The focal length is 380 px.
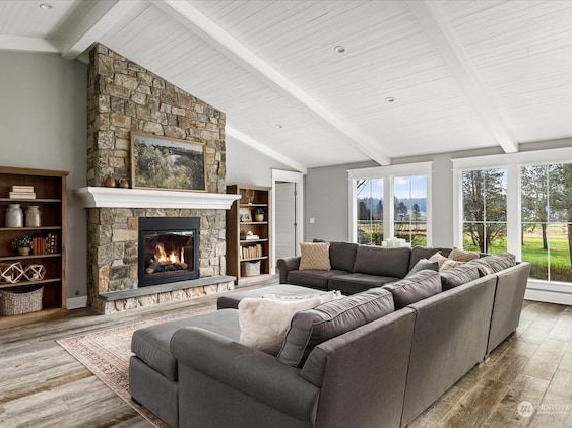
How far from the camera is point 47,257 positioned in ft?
15.0

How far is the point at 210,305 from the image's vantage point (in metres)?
5.11

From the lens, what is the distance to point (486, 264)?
3563mm

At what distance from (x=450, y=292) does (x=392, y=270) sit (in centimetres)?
266

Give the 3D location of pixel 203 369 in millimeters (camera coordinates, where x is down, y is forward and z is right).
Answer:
(785, 1897, -416)

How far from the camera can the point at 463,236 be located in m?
6.39

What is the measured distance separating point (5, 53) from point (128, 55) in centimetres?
139

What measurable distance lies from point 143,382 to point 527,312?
4763 millimetres

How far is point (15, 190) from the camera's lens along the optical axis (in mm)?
4224

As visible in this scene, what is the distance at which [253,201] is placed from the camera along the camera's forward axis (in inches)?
299

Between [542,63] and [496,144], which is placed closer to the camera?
[542,63]

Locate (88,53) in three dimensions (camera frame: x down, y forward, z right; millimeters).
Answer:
(-2156, 4992, -2643)

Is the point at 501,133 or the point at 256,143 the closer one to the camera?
the point at 501,133

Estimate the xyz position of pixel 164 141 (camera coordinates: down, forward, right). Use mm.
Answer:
(-1061, 5488, -1786)

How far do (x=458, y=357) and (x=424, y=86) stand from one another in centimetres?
321

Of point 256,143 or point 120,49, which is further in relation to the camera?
point 256,143

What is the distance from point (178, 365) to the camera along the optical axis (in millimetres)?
2170

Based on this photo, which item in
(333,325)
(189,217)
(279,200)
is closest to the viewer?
(333,325)

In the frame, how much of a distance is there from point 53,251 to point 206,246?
2176mm

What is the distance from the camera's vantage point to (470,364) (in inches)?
120

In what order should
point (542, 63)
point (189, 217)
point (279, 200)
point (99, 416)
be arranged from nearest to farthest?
point (99, 416) < point (542, 63) < point (189, 217) < point (279, 200)

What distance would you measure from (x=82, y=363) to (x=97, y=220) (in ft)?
7.26

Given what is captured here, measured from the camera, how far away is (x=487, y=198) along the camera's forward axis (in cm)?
617
